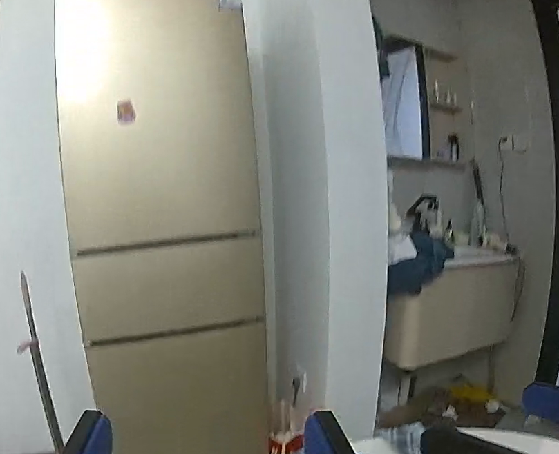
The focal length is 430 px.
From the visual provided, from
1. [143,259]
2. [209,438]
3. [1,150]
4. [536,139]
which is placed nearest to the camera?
[143,259]

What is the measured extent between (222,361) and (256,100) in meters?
1.07

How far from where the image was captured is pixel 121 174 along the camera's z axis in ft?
3.37

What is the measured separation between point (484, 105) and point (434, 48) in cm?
39.9

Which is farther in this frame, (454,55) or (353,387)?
(454,55)

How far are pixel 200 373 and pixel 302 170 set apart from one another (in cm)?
77.8

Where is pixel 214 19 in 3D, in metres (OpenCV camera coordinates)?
(-0.157, -0.596, 1.095)

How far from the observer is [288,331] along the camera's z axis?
1692mm

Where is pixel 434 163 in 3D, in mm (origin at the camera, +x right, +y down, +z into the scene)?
(790, -346, 2058)

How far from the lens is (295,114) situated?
150.7 cm

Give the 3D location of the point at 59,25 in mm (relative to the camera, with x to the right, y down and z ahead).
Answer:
(-542, -569, 931)

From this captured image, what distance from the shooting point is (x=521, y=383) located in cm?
189.4

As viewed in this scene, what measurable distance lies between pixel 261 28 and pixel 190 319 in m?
1.26

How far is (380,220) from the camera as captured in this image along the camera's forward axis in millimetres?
1438

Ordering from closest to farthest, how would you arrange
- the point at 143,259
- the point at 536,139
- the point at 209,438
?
the point at 143,259 → the point at 209,438 → the point at 536,139

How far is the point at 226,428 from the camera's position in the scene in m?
1.18

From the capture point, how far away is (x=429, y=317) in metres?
1.53

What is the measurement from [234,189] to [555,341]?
68.10 inches

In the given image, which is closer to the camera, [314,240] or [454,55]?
[314,240]

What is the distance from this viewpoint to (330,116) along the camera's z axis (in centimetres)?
134.1

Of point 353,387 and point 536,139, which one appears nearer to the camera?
point 353,387

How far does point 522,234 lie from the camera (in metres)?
1.92

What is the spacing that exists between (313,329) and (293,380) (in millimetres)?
307
